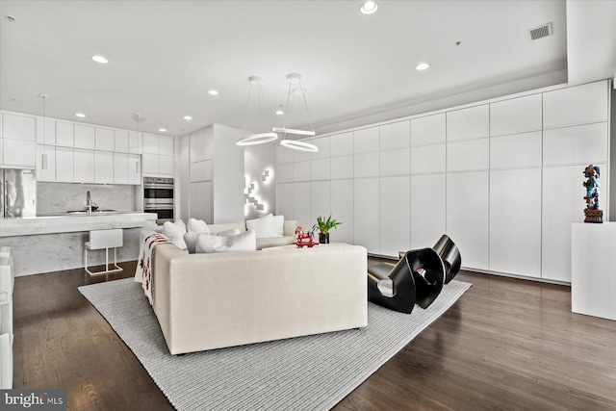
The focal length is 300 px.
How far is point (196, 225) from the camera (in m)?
4.250
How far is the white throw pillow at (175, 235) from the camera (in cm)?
368.9
